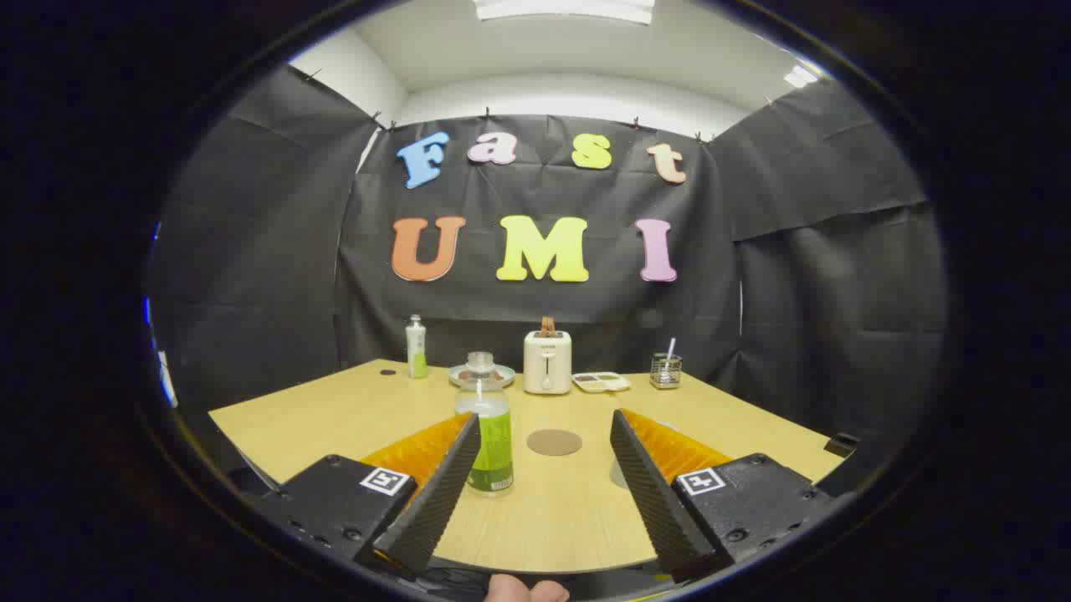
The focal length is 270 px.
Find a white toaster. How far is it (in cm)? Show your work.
Pixel: (548, 348)
Edges: (524, 362), (571, 362)
Size in the image = 571 - 524 = 47 px
True size: about 12.2 cm
Depth = focal length * true size / size in the image = 270 * 12.2 / 47 = 70.1 cm
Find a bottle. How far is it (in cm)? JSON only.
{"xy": [481, 400], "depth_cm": 24.6}
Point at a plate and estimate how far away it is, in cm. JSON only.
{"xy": [504, 370], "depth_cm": 84.3}
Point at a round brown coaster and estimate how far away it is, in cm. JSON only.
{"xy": [552, 441], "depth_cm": 40.1}
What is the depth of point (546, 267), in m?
1.012
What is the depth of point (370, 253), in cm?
94.0
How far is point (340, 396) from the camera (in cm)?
46.1
